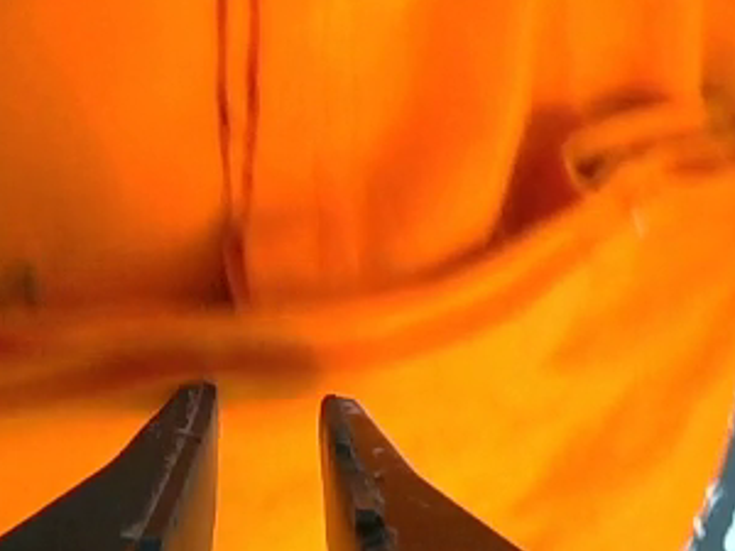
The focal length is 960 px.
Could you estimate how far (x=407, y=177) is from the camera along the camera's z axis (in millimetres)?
174

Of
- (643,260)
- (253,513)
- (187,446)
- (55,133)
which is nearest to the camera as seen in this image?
(187,446)

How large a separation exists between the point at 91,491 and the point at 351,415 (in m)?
0.04

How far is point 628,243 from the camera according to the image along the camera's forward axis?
0.22 metres

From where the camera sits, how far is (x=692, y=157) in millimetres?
225

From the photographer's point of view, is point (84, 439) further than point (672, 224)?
No

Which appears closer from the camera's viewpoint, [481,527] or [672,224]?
[481,527]

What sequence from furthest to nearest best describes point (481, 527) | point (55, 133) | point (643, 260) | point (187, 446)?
point (643, 260), point (55, 133), point (187, 446), point (481, 527)

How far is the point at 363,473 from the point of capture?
10.6cm

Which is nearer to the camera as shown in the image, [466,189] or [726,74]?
[466,189]

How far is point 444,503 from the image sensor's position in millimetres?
99

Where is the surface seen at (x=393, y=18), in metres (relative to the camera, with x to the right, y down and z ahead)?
(0.004, -0.043, 0.162)

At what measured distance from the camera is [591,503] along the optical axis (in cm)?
25.8

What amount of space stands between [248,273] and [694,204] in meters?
0.12

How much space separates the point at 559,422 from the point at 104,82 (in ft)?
0.47

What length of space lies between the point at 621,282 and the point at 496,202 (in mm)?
51

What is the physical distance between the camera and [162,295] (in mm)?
156

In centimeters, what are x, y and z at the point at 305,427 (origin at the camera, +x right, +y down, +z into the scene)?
(-1.2, 2.8, 17.7)

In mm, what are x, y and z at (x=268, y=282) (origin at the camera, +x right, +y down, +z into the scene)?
(-17, 1, 162)

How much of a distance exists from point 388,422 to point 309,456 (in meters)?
0.02

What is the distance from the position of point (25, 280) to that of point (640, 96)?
138mm

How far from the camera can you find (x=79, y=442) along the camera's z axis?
0.15 meters

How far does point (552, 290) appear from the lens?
203 millimetres
